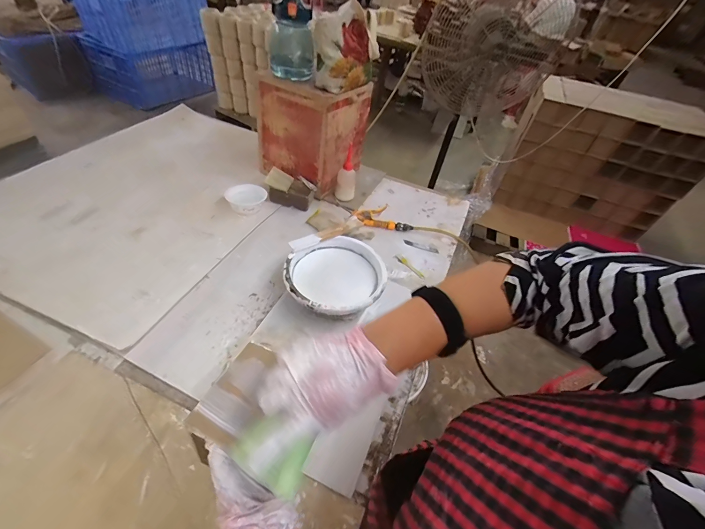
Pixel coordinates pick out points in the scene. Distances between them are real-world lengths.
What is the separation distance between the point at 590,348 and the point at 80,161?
1.389 meters

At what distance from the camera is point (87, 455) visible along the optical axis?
0.500 meters

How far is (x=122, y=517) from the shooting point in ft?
1.505

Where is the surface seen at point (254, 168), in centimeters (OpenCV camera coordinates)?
(-33.7, -32.9, 110.7)

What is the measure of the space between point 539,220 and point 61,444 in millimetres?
2476

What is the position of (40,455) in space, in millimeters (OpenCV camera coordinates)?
(-478, 292, 494)

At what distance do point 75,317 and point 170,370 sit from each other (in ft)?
0.796

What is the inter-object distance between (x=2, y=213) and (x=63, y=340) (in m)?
0.503

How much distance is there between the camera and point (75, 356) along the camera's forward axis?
60.6 cm

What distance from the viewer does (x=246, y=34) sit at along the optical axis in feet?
7.395

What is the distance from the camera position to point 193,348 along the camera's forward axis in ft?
2.124

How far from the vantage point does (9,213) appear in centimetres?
84.6

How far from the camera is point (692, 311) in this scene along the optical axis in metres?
0.198

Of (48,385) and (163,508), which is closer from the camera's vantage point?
(163,508)

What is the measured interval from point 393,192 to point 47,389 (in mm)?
1013

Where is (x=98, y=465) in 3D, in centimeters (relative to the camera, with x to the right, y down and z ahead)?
(-38.8, 30.7, 49.2)

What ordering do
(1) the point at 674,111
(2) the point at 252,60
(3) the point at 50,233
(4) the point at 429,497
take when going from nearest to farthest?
(4) the point at 429,497 → (3) the point at 50,233 → (1) the point at 674,111 → (2) the point at 252,60

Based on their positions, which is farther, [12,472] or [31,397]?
[31,397]

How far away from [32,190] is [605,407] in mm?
1333

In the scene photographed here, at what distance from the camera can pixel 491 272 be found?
35.0 centimetres

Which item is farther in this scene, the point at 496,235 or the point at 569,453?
the point at 496,235

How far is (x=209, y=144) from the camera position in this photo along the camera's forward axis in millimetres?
1172

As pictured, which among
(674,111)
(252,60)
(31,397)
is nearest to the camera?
(31,397)
